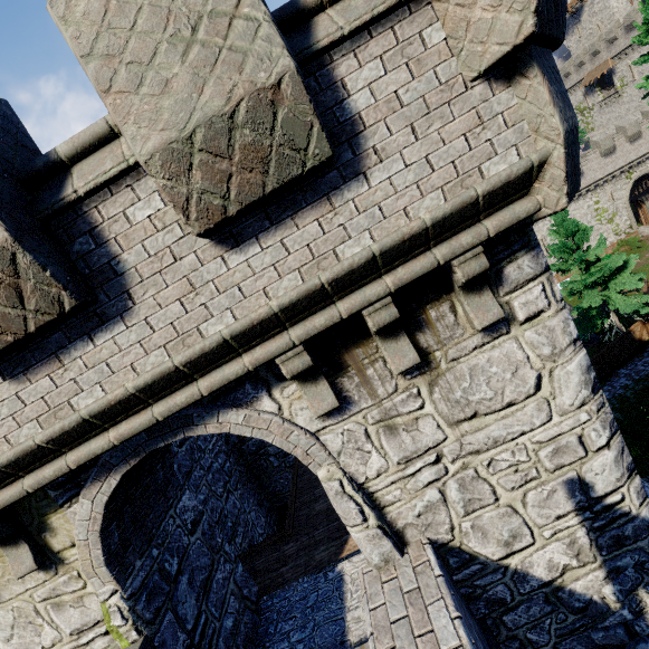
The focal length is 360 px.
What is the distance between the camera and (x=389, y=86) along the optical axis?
3.15 meters

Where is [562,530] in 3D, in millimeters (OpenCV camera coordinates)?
(2984, 2584, 4385)

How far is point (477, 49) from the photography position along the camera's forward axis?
301cm

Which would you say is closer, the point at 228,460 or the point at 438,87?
the point at 438,87

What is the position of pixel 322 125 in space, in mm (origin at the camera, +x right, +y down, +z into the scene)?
(-16, -1574, 2893)

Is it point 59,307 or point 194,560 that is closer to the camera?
point 59,307

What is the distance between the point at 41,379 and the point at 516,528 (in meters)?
5.58

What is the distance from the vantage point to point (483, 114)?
10.5ft

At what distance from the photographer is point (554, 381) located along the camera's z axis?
13.4ft

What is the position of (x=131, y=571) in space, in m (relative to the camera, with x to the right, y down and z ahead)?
(-2.50, 3.20, 4.54)

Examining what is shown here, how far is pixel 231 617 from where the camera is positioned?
5741mm

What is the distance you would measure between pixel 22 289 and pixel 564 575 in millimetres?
6755

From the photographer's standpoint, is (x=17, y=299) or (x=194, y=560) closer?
(x=17, y=299)

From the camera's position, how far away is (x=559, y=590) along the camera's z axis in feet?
14.8

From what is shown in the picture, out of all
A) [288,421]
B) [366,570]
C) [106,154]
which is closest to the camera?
[106,154]

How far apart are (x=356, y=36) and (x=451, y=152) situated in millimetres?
1249

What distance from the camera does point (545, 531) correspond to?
172 inches

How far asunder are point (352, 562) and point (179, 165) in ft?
22.8

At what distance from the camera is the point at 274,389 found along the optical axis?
13.2 ft

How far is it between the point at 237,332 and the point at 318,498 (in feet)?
23.0

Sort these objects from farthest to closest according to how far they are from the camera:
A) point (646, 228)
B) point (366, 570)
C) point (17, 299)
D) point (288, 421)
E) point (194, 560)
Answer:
1. point (646, 228)
2. point (194, 560)
3. point (366, 570)
4. point (288, 421)
5. point (17, 299)

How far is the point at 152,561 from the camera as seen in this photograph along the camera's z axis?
4.92m

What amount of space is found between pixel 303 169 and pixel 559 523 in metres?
5.07
